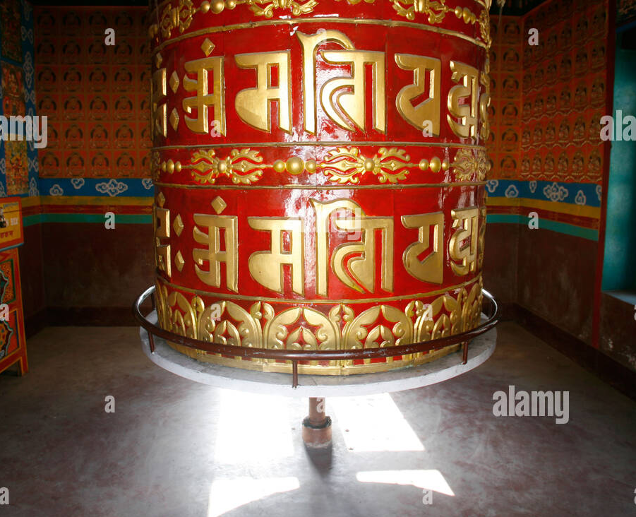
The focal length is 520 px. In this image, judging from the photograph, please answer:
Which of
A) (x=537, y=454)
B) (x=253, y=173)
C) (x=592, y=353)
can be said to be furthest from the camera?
(x=592, y=353)

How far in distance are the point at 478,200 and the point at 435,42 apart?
758 millimetres

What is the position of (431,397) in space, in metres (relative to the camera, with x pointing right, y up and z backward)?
(0.96, -1.18, -4.43)

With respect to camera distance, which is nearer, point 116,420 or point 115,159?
point 116,420

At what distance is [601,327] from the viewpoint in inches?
185

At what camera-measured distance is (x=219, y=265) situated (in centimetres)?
223

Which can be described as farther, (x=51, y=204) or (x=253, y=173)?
(x=51, y=204)

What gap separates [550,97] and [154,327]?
498 cm

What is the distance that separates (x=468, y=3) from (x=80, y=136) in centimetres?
529

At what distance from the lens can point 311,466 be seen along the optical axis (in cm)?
340

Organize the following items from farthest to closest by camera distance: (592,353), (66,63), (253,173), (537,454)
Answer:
(66,63) → (592,353) → (537,454) → (253,173)

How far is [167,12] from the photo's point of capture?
2280 millimetres

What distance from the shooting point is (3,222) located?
459 centimetres

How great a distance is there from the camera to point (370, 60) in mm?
2031

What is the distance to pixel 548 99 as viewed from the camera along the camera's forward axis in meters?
5.58

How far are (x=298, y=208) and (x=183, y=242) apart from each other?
59 centimetres

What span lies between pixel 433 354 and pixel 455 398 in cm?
227

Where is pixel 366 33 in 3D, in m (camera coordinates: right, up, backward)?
(0.19, 0.88, -2.03)

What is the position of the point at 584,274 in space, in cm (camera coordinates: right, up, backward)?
(254, -15, -495)

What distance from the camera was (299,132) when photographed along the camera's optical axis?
205 cm

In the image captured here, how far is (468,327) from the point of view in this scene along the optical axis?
2.49 meters

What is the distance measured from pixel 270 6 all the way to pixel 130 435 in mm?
3118

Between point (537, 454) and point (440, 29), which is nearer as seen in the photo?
point (440, 29)
